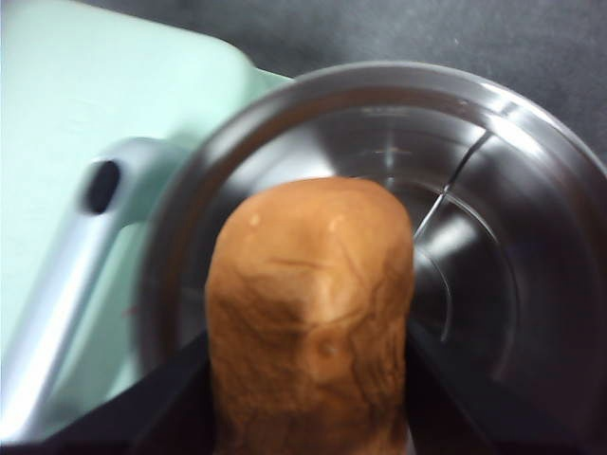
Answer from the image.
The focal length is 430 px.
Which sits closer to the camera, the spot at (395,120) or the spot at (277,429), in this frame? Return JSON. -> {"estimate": "spot at (277,429)"}
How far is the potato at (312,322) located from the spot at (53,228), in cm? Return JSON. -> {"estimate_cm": 18}
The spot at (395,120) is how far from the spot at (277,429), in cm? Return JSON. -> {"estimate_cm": 10}
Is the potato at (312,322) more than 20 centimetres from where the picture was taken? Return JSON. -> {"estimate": false}
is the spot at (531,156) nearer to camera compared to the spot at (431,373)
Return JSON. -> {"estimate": false}
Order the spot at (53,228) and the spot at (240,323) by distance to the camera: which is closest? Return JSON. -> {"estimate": "spot at (240,323)"}
